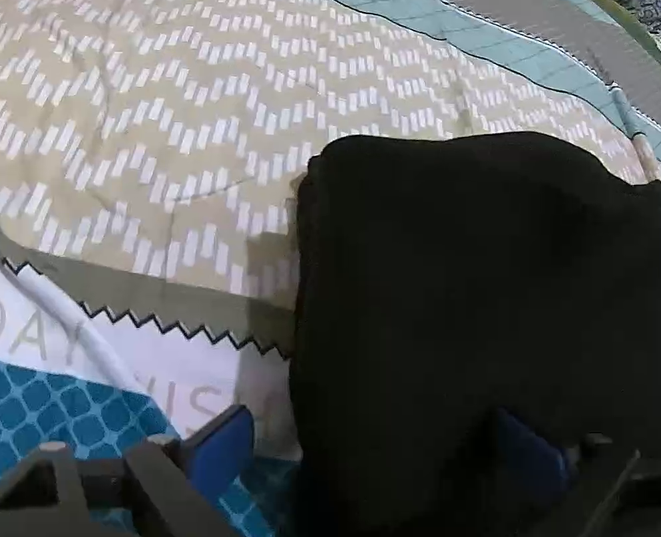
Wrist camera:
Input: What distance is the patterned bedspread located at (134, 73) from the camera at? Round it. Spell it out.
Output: twenty-two centimetres
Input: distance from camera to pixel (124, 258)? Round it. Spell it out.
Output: seventeen centimetres
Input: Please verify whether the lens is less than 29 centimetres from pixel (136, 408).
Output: yes
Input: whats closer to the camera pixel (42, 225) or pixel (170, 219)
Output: pixel (42, 225)
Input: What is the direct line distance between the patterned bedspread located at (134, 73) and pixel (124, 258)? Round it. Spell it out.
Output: eleven centimetres
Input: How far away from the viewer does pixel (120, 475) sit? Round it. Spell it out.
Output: eight centimetres
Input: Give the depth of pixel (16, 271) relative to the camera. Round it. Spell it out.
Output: fifteen centimetres
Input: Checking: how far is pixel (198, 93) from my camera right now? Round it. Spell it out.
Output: twenty-two centimetres
